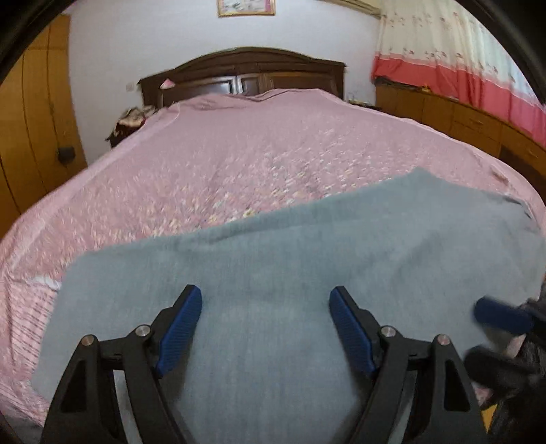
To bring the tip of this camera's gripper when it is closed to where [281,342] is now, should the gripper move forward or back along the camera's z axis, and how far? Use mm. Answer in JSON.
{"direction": "back", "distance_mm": 39}

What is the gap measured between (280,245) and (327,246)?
0.105 ft

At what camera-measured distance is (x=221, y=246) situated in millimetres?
149

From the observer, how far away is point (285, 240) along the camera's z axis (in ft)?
0.481

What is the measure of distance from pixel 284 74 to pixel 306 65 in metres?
0.337

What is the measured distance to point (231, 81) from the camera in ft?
6.142

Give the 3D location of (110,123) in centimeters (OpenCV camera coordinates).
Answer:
(-201.6, -144.9, 190.1)

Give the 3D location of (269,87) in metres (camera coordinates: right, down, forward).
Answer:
(0.044, -1.664, 1.958)

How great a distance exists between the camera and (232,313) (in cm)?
10.7

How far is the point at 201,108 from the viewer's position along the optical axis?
4.717 ft

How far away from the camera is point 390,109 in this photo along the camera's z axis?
2126 mm

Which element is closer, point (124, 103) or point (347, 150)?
point (347, 150)

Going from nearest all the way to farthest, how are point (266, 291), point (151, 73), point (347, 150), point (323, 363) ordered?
point (323, 363), point (266, 291), point (347, 150), point (151, 73)

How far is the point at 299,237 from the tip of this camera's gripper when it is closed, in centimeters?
4.4

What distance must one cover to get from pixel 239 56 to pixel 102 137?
203.3 centimetres

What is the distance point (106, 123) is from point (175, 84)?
1.100 m

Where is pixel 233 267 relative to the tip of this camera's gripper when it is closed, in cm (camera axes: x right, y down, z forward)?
(-2.0, -1.3, 0.3)

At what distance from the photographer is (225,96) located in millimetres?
1545

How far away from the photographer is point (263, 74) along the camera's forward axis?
6.152 ft

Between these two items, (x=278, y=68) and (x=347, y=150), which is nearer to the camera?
(x=347, y=150)

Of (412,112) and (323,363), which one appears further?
(412,112)

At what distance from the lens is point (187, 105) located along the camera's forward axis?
1.493 metres

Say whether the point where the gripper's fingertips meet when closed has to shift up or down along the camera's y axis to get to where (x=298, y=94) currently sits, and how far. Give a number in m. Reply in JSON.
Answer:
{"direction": "up", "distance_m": 1.339}

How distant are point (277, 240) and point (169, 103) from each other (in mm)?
2521

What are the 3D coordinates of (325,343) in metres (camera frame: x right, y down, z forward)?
(0.029, 0.051, 0.088)

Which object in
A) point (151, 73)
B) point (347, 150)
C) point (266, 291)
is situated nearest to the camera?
point (266, 291)

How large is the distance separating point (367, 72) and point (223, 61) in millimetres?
1982
